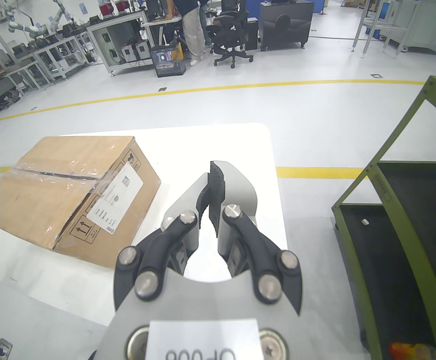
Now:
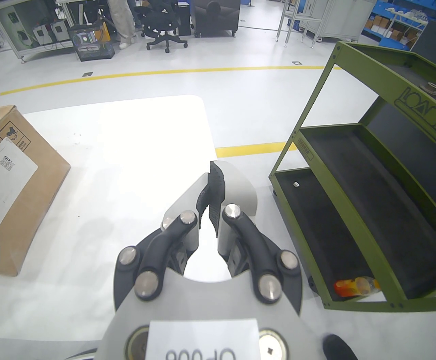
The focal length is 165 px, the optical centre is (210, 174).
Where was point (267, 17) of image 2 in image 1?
[342, 26]
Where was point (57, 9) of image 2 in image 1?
[141, 30]
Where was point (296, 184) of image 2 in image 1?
[365, 221]
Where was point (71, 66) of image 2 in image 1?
[150, 81]
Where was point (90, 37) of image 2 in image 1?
[166, 56]
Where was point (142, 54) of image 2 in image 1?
[209, 70]
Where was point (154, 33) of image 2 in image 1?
[222, 50]
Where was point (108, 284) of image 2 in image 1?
hidden
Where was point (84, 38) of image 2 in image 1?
[162, 57]
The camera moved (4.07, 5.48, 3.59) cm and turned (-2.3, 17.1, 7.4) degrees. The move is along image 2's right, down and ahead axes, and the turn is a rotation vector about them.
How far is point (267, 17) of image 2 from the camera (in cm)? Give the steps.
In image 1: (342, 26)
Lens distortion: too large to triangulate
Depth ≈ 360.3 cm
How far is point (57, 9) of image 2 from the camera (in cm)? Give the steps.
In image 1: (141, 30)
Lens distortion: too large to triangulate
Depth ≈ 235.7 cm
